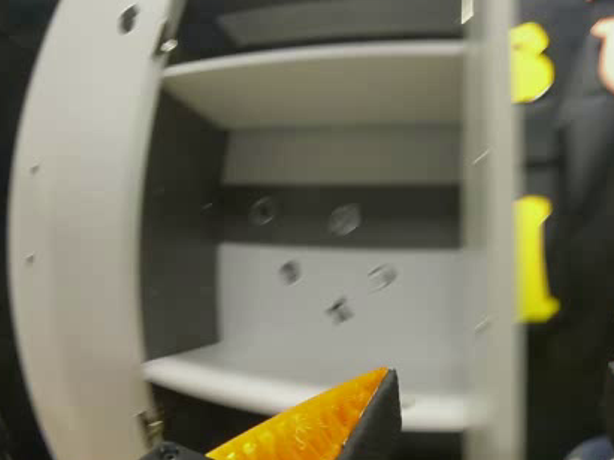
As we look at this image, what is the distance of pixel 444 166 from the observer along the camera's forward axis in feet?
2.34

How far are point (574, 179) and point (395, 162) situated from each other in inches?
16.39

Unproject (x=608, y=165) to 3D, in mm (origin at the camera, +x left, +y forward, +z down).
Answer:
(-636, 805, -162)

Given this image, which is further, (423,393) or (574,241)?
(574,241)

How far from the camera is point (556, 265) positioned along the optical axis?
83.4cm

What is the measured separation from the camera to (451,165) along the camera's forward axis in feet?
2.33

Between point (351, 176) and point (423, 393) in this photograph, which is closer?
point (423, 393)

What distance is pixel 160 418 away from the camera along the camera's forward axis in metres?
0.64

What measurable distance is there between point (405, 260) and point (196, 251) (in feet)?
1.26

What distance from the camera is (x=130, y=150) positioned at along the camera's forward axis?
616 millimetres

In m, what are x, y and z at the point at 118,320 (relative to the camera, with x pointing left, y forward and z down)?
(0.294, 0.592, 0.142)

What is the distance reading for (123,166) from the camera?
0.61 metres

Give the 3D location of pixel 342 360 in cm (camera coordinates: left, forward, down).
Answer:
(-4.8, 74.2, 24.9)

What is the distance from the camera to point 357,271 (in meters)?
0.76

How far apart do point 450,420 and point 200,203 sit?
23.73 inches

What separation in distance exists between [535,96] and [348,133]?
45.2cm

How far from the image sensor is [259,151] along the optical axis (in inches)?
33.29

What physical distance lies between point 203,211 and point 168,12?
0.41 metres

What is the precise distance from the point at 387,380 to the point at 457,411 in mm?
362

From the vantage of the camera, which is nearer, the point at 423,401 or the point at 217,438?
the point at 423,401

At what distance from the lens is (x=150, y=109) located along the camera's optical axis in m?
0.63
